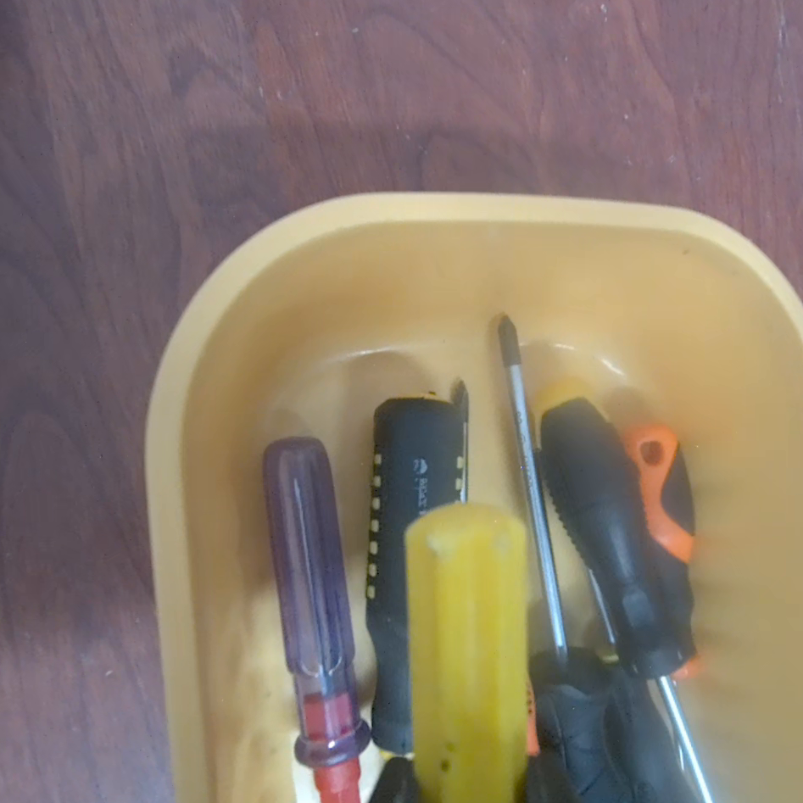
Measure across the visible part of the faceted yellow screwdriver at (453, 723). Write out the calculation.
Real size ~ 1.4 cm
Edges: (413, 725), (526, 721)
Size in the image = sqrt((526 - 413)**2 + (725 - 721)**2) = 113 px
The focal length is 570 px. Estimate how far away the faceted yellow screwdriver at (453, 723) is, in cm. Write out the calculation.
Distance from the camera = focal length * real size / size in the image = 570 * 1.4 / 113 = 7.1 cm
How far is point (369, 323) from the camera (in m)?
0.17
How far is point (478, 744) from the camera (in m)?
0.07
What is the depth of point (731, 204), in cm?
22.6
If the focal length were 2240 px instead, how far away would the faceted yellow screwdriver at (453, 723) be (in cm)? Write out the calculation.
Distance from the camera = focal length * real size / size in the image = 2240 * 1.4 / 113 = 27.8 cm
